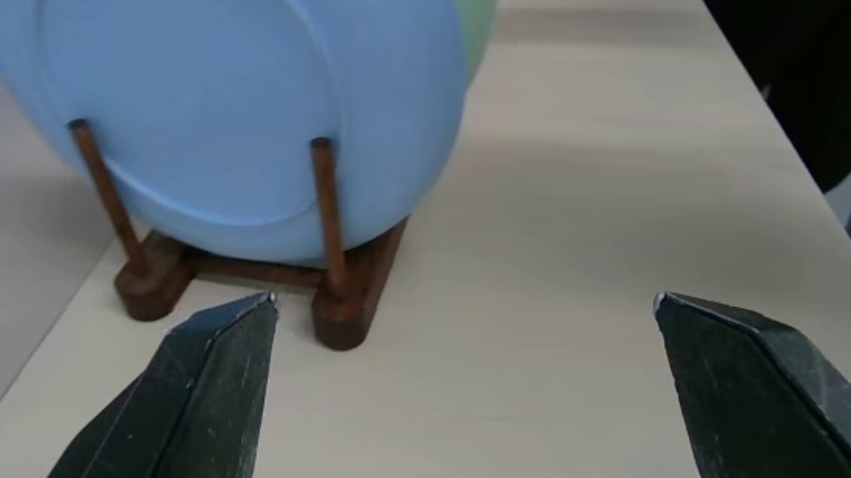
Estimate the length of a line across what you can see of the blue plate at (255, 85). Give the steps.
Physical size ≈ 17.6 cm
Endpoints: (8, 85), (465, 85)
Size in the image = 465 − 8 = 457 px
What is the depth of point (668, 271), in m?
0.294
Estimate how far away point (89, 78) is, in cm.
22.1
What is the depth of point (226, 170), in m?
0.239
